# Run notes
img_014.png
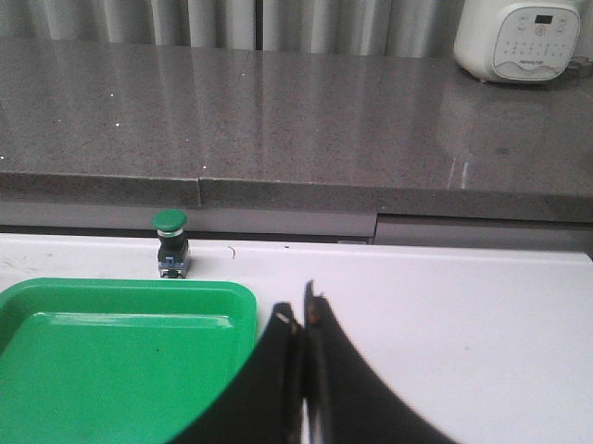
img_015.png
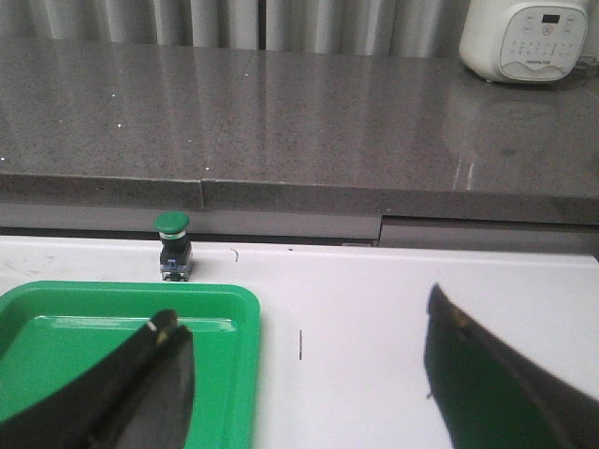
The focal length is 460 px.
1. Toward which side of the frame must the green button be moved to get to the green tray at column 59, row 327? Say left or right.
left
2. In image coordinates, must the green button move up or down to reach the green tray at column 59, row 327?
down
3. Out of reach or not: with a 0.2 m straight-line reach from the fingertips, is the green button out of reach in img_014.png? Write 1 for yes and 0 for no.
1
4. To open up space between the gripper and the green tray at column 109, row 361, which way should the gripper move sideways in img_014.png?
right
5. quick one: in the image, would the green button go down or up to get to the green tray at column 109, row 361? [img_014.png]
down
